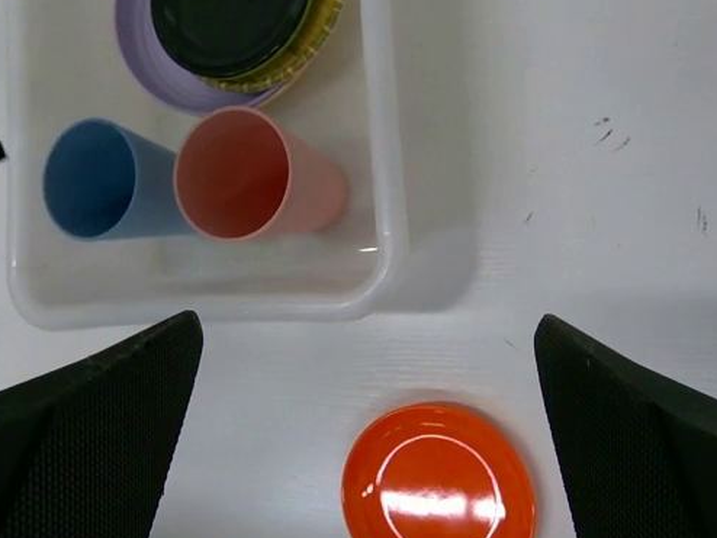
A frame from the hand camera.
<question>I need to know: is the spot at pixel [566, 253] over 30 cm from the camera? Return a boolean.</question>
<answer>true</answer>
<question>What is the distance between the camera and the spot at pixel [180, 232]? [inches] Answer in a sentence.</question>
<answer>Relative to the camera, the spot at pixel [180, 232] sits at a depth of 18.7 in.</answer>
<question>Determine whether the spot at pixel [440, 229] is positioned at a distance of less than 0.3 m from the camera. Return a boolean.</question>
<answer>false</answer>
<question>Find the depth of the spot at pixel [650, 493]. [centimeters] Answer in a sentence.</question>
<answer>Relative to the camera, the spot at pixel [650, 493] sits at a depth of 8.1 cm.</answer>
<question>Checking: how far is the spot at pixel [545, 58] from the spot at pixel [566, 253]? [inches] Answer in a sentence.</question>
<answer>The vector from the spot at pixel [545, 58] to the spot at pixel [566, 253] has a length of 5.9 in.</answer>
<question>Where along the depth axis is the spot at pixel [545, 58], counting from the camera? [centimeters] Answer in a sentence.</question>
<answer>In camera coordinates, the spot at pixel [545, 58] has a depth of 41.9 cm.</answer>
